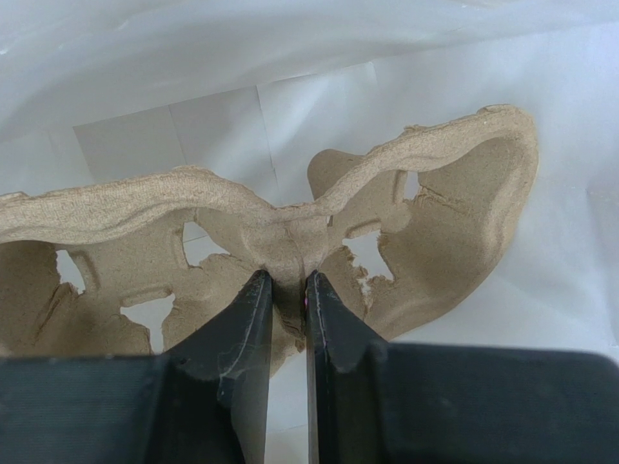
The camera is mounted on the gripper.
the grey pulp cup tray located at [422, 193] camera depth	194 mm.
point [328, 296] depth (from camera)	113 mm.
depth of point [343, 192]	129 mm.
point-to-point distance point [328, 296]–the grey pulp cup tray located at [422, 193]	100 mm.
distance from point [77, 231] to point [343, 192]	76 mm.
